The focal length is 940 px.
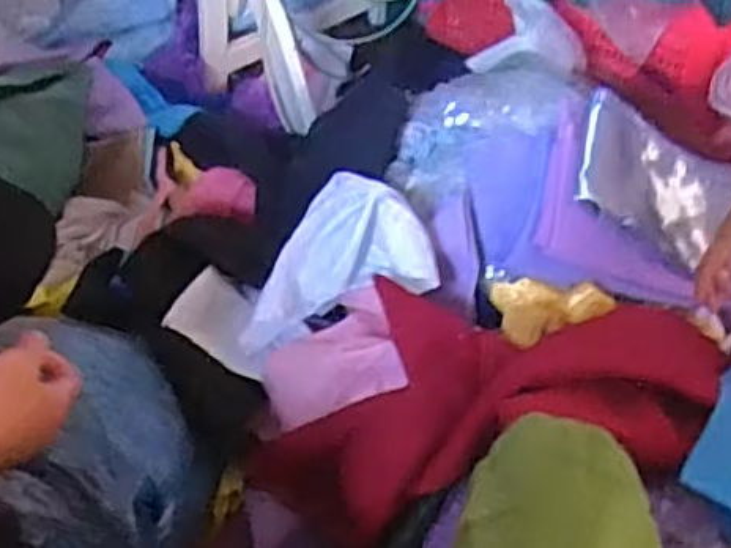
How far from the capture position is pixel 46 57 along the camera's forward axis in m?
1.411

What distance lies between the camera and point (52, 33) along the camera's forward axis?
1475 millimetres

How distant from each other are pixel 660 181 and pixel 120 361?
2.134 feet

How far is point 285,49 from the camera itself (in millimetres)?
1222

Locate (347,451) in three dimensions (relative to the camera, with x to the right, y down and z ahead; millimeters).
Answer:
(-18, 178, 945)

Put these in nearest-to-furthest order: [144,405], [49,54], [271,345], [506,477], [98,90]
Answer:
[506,477]
[144,405]
[271,345]
[98,90]
[49,54]

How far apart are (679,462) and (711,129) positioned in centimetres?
67.2

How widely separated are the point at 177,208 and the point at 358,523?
47.6cm

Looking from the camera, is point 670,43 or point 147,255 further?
point 670,43

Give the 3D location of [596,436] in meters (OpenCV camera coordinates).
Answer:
(0.131, 0.093, 0.540)

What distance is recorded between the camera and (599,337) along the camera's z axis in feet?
3.221

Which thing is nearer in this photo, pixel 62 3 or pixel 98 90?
pixel 98 90

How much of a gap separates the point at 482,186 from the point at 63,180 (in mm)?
578

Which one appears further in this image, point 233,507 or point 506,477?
point 233,507

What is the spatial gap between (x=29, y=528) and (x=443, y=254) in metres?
0.528

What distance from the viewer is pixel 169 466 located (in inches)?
34.96

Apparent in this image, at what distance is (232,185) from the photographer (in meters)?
1.169

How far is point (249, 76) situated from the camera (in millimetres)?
1557

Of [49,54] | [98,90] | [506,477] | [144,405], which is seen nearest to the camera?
[506,477]

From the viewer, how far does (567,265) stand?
3.506 feet

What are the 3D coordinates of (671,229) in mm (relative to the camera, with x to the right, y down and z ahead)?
(349, -51, 1088)

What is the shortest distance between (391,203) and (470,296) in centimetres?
14.4

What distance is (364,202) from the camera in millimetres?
1079
